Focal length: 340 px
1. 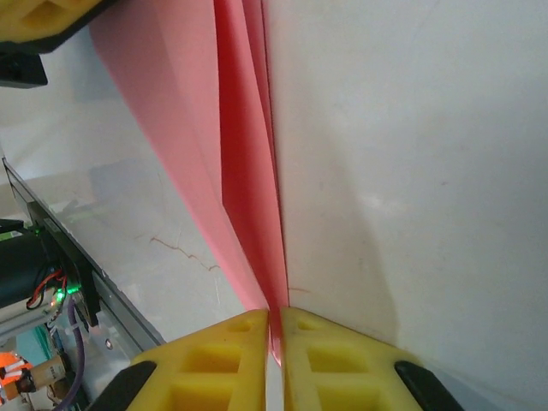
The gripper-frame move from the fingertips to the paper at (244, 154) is 0.8 cm left, 4.6 cm up and 1.2 cm forward.
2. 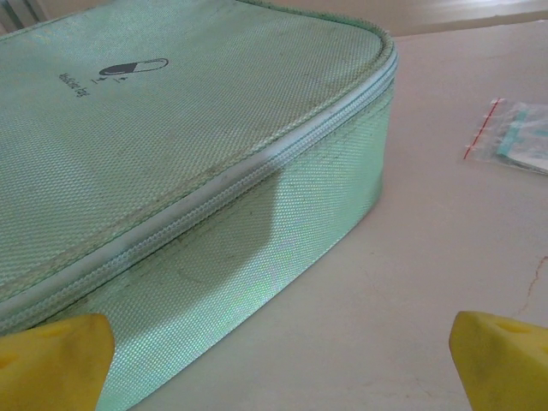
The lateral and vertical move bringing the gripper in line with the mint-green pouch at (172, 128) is 4.5 cm left and 4.0 cm up.
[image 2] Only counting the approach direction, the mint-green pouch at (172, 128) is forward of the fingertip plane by 7.0 cm.
